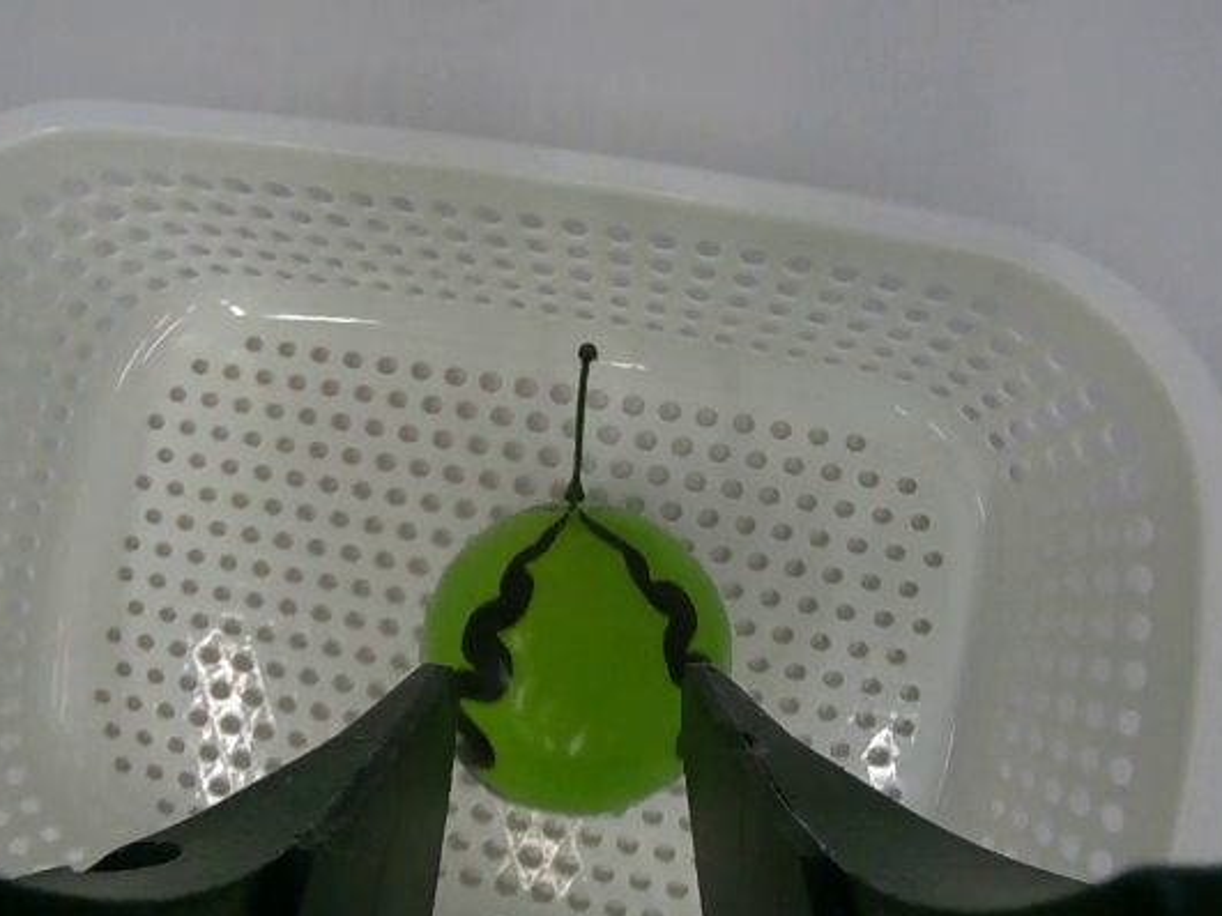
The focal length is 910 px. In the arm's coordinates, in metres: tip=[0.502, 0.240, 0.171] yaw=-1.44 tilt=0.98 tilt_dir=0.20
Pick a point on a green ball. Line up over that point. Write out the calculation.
Green ball: pixel (571, 620)
Going straight down, the gripper lands at: (592, 675)
Gap right in the picture ≈ -0.006 m
Gap up in the picture ≈ 0.012 m
Picture right, in the arm's axes = (cos(yaw), sin(yaw)) = (cos(-1.44), sin(-1.44)) = (0.130, -0.991)
Picture up, in the arm's axes = (-sin(yaw), cos(yaw)) = (0.991, 0.130)
Move = gap right × picture right + gap up × picture up = -0.006 × (0.130, -0.991) + 0.012 × (0.991, 0.130) = (0.011, 0.008) m
Target = tip + move = (0.502, 0.240) + (0.011, 0.008) = (0.513, 0.248) m
Distance to move = √(0.011² + 0.008²) = 0.014 m
Already lined up (within 0.02 m)? 0.014 < 0.02, so yes
